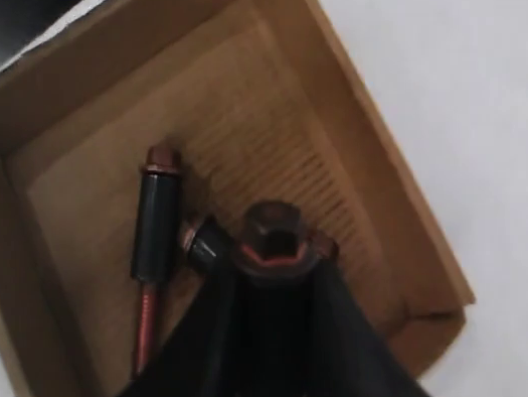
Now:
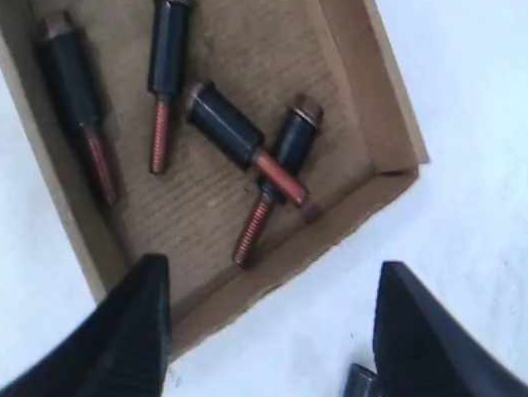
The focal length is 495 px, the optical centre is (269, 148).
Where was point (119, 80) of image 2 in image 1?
[106, 234]
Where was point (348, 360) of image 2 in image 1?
out of view
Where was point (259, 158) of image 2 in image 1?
hidden
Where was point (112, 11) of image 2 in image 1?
[96, 159]
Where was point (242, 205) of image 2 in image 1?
hidden
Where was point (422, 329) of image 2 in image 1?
on the gripper
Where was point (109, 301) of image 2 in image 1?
on the gripper
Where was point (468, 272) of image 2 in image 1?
out of view
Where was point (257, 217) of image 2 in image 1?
hidden
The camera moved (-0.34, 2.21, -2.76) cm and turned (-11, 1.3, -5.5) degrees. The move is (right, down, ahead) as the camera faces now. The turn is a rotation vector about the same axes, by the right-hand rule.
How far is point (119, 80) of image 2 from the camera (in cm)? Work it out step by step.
In image 1: (106, 234)
Lens distortion: small
With the camera's turn undone = (106, 234) rotated by (11, -1.3, 5.5) degrees = (92, 122)
Parallax in y = 122 - 80 = 42 px
Pixels from centre = 122 - 148 = -26 px
Depth = (focal length · move down - pixels from centre · move ahead) / parallax = (495 · 2.21 - (-26) · (-2.76)) / 42 = (1093.95 - 71.76) / 42 = 1022.19 / 42 = 24.3 cm
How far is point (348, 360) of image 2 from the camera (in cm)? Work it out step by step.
In image 1: out of view, so can't triangulate
Estimated depth ≈ 26.4 cm
